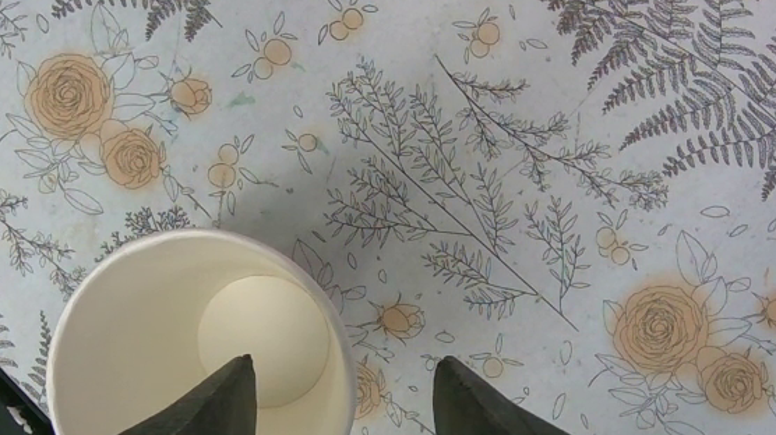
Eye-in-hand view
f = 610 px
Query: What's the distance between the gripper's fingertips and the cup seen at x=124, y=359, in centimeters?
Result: Looks like 8.8 centimetres.
